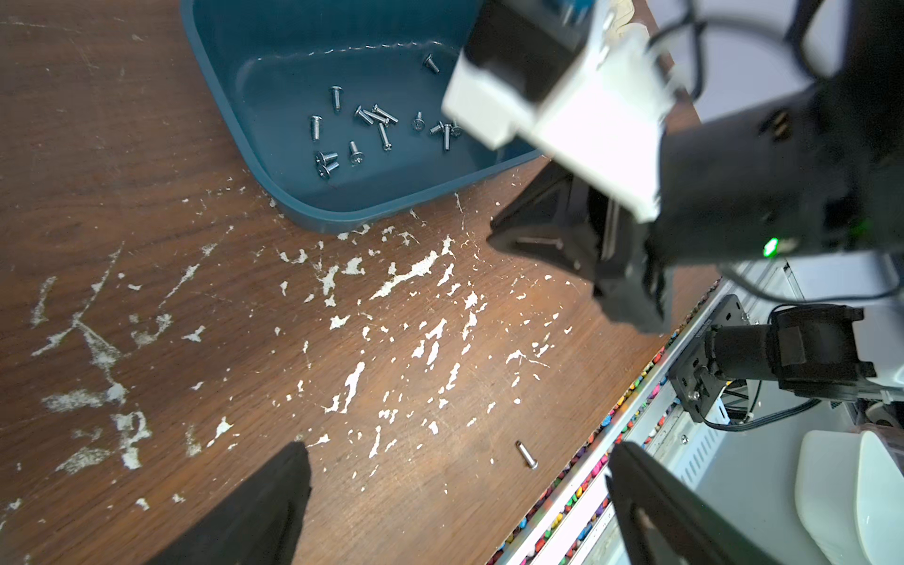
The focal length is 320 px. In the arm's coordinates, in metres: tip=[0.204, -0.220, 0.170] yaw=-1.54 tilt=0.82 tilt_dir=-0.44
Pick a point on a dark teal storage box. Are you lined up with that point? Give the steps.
Dark teal storage box: pixel (234, 123)
Spot straight below the gripper: (362, 402)
Offset right in the image ≈ -0.088 m
Offset up in the image ≈ 0.142 m
Image right, in the arm's axes = (cos(yaw), sin(yaw)) = (cos(-1.54), sin(-1.54)) = (0.031, -1.000)
Image up, in the arm's axes = (-sin(yaw), cos(yaw)) = (1.000, 0.031)
Move = offset right * image right + offset up * image up = -0.088 * (0.031, -1.000) + 0.142 * (1.000, 0.031) = (0.139, 0.092) m
Target = tip + move = (0.204, -0.220) + (0.139, 0.092) = (0.343, -0.128) m
Length of the move = sqrt(0.139^2 + 0.092^2) = 0.167 m
Lined up (within 0.02 m)? 0.167 >= 0.02, so no
